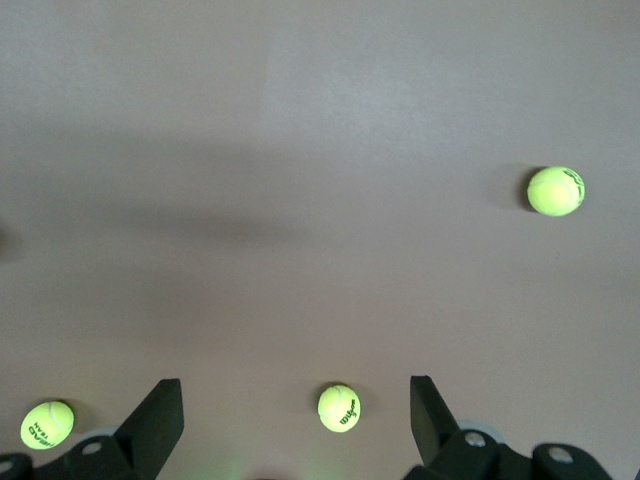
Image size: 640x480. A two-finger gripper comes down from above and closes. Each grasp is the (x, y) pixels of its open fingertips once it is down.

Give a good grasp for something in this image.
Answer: [[313, 408], [365, 402]]

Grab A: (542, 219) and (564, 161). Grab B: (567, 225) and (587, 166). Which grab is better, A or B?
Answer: A

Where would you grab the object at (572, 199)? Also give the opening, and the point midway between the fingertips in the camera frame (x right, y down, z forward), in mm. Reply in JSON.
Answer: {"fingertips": [[539, 220], [564, 159]], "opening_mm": 86, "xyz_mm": [315, -70, 527]}

